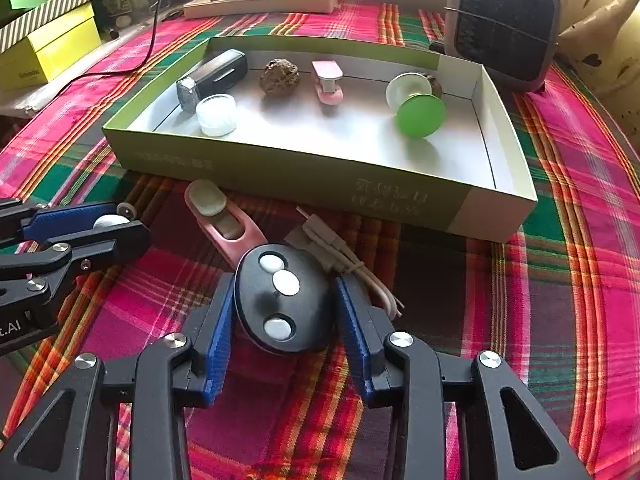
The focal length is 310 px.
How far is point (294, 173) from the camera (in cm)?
13.9
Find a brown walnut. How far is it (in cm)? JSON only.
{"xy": [280, 75], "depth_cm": 20.6}
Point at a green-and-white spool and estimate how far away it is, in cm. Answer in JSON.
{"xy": [416, 106], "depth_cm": 16.4}
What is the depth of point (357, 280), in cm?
12.0
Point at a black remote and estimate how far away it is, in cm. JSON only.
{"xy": [282, 299], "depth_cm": 10.8}
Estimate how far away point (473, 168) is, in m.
0.163
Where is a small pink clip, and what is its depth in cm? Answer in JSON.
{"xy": [327, 81], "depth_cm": 20.0}
